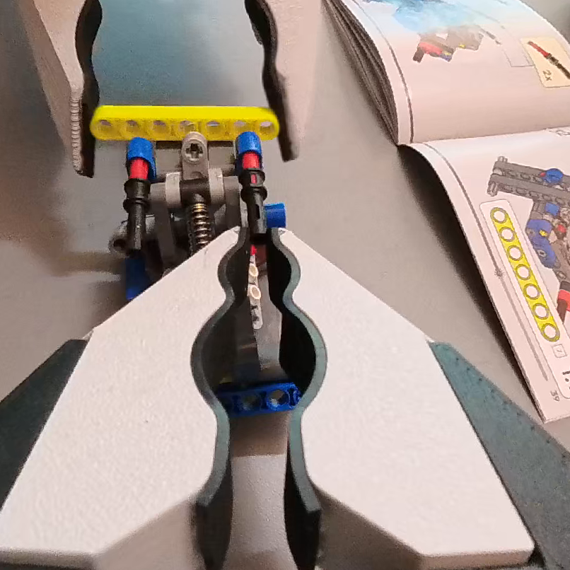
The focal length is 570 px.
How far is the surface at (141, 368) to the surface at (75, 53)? 11 cm.
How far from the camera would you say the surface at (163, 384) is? 8 cm.
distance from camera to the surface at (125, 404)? 8 cm.
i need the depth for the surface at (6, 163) 22 cm.
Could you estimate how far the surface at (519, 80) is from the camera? 28 cm.
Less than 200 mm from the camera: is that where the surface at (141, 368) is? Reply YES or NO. YES.
